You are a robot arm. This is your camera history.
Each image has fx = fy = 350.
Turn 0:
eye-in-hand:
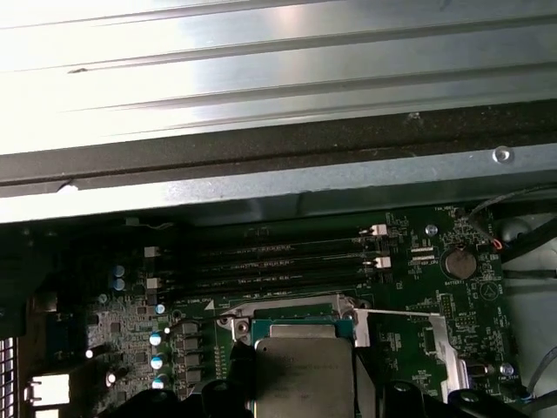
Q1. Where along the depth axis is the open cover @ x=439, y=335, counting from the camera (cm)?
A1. The open cover @ x=439, y=335 sits about 17.7cm away.

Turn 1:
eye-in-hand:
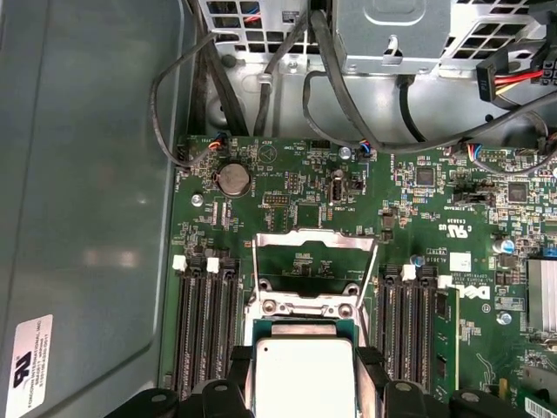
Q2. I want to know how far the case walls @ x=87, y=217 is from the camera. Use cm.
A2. The camera is 13.8cm from the case walls @ x=87, y=217.

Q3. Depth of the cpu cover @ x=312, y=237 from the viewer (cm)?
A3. Close to 20.9cm.

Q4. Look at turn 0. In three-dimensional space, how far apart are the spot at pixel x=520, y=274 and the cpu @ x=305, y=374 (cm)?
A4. Close to 19.3cm.

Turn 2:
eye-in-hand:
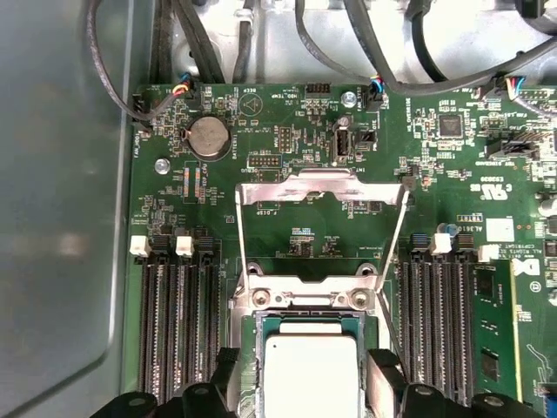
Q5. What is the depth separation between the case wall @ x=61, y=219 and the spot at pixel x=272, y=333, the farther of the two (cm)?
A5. By about 3.5cm.

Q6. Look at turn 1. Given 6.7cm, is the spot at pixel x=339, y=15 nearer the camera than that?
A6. No.

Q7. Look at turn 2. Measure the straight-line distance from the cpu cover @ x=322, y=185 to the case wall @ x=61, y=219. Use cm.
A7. The distance is about 9.5cm.

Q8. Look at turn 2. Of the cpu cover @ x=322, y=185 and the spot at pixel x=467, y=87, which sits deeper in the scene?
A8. My answer is the spot at pixel x=467, y=87.

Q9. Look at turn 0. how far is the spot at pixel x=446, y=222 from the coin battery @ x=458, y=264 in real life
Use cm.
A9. I'd say 2.9cm.

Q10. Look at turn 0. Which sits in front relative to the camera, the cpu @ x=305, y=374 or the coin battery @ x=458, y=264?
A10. I'd say the cpu.

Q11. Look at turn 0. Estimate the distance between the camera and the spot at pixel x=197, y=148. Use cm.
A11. That's 9.1cm.

